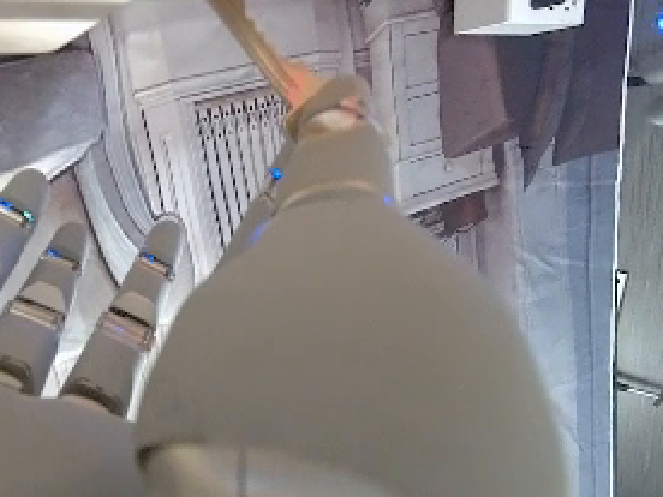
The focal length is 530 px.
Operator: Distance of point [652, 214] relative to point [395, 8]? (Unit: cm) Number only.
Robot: 143
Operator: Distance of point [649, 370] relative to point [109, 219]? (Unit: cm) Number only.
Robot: 182
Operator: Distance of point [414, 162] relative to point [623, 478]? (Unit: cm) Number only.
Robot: 165
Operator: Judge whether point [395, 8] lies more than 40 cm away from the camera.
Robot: yep
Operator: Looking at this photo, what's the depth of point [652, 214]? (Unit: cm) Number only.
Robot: 186
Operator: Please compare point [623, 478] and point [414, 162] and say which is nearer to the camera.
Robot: point [414, 162]
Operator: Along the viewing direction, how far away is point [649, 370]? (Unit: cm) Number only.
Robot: 189
